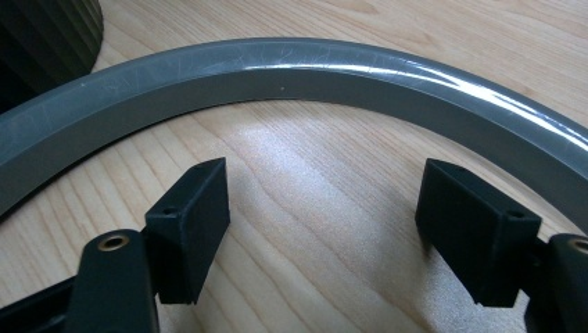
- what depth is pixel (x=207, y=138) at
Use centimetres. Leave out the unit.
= 12.4
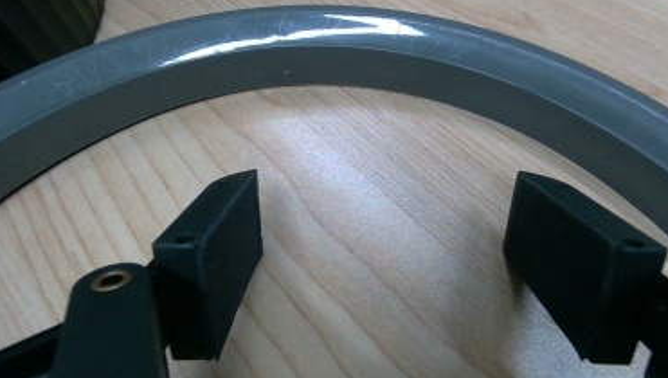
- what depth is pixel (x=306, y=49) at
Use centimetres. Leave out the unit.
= 12.1
